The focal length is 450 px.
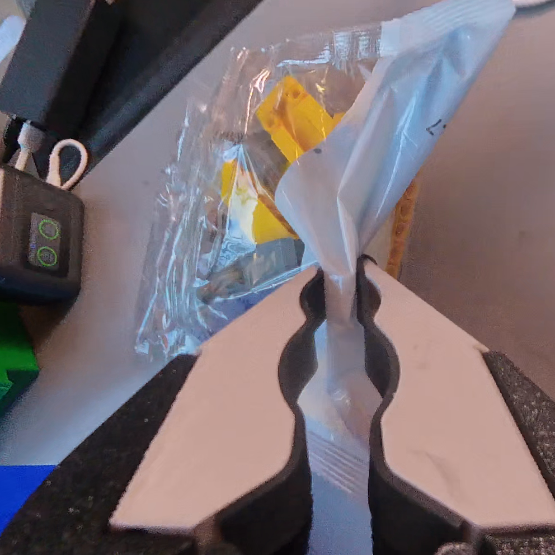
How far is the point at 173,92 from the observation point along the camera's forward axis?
330 millimetres

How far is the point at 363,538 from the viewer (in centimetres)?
18.9

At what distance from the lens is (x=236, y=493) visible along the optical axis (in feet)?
0.219

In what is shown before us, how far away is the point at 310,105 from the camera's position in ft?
0.580

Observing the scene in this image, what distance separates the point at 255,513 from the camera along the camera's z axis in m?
0.065

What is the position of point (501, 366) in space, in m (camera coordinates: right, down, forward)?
(0.047, 0.019, 0.086)

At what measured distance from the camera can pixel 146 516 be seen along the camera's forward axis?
2.59 inches

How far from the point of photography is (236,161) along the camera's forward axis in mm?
212

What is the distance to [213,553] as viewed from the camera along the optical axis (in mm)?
59

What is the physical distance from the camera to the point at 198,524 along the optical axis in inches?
2.49
